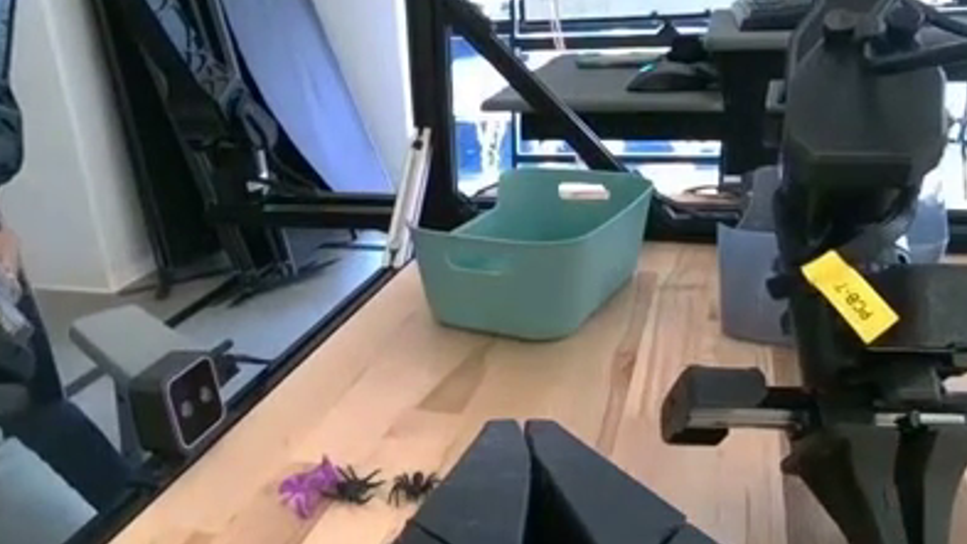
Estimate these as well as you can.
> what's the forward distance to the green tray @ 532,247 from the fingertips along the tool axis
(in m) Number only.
0.416
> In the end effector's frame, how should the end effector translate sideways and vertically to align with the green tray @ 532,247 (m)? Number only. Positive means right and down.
(0.040, 0.086)
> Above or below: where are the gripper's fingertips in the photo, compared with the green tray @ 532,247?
below
